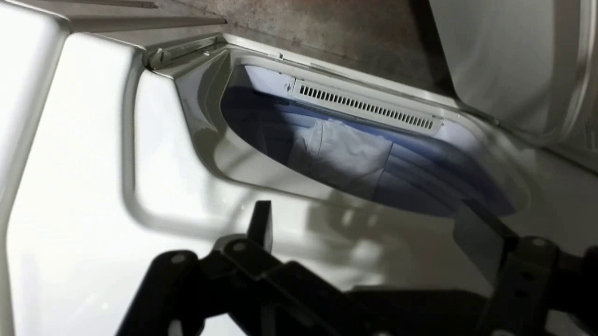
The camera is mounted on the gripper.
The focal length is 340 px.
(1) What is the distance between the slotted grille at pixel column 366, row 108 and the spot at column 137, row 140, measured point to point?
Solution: Best guess: 49.8 centimetres.
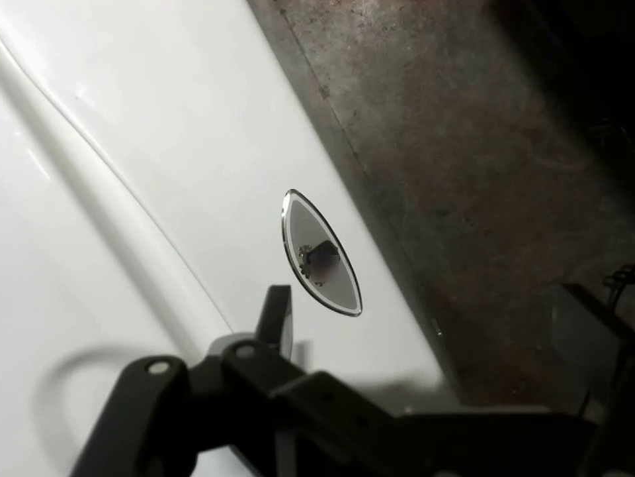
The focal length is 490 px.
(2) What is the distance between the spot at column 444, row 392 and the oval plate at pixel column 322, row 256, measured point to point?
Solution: Best guess: 14.4 centimetres.
